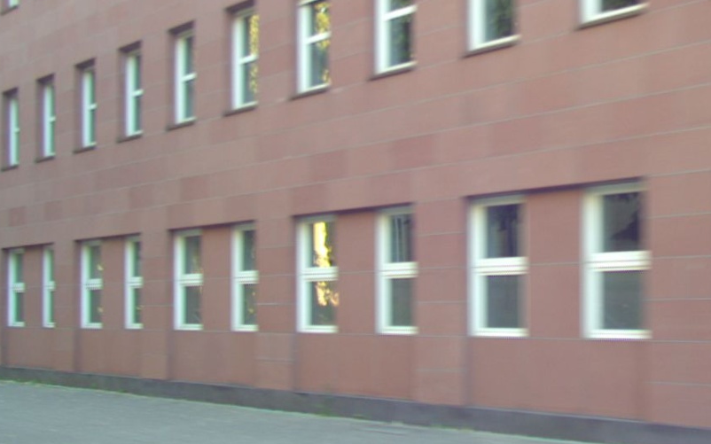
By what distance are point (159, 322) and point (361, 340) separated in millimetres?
4480

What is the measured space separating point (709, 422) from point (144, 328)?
373 inches

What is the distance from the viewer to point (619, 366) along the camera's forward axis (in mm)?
8211

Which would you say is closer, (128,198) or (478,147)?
(478,147)

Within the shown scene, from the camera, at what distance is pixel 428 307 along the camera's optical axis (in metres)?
9.90

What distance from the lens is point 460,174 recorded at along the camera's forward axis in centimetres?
969

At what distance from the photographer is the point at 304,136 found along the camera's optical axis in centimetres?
1168

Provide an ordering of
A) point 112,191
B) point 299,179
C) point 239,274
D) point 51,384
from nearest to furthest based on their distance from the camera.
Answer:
1. point 299,179
2. point 239,274
3. point 112,191
4. point 51,384

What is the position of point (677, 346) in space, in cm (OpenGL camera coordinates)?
(291, -109, -764)

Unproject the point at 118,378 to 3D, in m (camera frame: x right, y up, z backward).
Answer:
(-3.85, -2.53, -15.02)

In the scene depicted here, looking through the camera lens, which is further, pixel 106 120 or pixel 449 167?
pixel 106 120

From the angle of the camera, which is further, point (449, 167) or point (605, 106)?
point (449, 167)

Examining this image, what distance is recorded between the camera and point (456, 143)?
32.0 feet

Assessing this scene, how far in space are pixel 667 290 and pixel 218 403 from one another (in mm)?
7163

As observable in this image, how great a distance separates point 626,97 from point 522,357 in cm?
277

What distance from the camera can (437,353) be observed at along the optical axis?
32.1ft

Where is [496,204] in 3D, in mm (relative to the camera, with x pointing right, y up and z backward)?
(1536, 191, -9560)

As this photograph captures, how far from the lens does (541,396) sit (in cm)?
881

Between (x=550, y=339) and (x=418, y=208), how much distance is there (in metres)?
2.25

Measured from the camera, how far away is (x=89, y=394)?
1523cm

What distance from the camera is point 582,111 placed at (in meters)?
8.59

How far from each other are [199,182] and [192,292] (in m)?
1.82

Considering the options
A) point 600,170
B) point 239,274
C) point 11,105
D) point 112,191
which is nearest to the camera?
point 600,170
